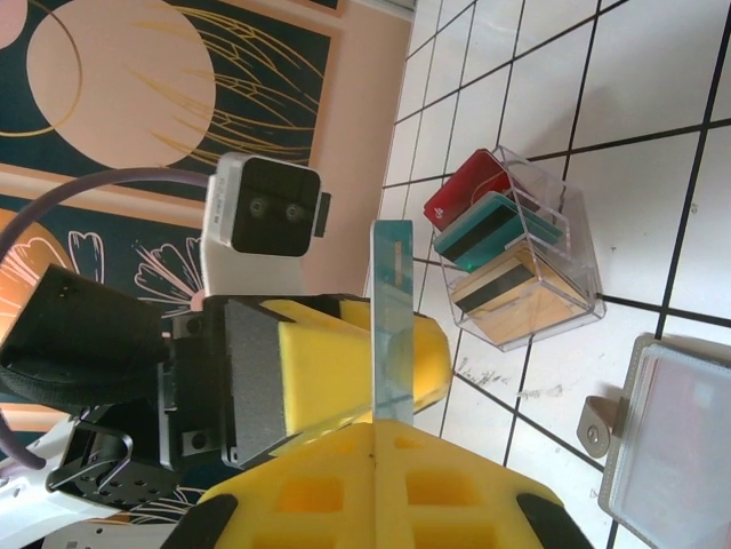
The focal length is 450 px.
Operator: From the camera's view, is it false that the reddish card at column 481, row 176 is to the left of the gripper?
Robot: yes
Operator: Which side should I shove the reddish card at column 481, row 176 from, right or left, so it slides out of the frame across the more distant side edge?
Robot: right
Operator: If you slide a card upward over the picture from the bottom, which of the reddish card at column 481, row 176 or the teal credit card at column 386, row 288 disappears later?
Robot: the reddish card
